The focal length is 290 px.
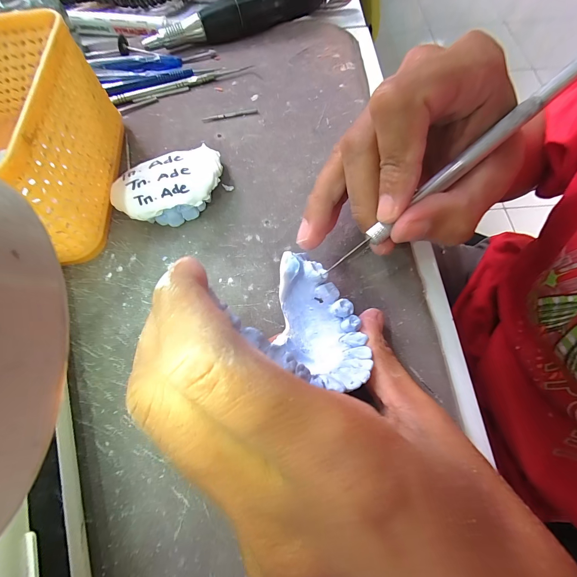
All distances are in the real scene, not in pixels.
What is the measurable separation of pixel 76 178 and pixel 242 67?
6.39 inches

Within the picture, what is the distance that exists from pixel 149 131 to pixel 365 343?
0.21 m

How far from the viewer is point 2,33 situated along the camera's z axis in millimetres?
167

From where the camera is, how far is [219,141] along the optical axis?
0.674ft

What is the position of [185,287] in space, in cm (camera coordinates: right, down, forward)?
(-2.7, 0.0, 7.5)

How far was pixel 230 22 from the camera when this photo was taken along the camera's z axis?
0.789 ft

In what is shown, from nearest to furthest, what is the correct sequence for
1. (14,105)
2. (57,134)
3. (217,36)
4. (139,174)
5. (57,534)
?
(57,534) → (57,134) → (139,174) → (14,105) → (217,36)

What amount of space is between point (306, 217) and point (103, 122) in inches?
6.12

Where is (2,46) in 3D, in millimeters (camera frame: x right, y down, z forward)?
(-171, -145, 172)

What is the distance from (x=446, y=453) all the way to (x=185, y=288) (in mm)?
91

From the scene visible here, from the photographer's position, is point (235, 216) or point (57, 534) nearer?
point (57, 534)

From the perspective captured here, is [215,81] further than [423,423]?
Yes

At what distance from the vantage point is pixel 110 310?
15.8cm

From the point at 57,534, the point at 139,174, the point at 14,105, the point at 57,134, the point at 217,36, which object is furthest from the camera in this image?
the point at 217,36

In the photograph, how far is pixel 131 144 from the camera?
0.21 m

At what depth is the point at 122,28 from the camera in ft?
0.85

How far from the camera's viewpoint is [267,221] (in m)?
0.18

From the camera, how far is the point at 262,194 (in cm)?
18.6

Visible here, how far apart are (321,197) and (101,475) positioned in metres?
0.16

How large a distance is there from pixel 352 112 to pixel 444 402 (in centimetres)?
19.9

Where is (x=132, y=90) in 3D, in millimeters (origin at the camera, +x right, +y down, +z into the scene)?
(-121, -154, 224)

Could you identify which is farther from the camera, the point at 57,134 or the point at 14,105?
the point at 14,105

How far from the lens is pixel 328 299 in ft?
0.43
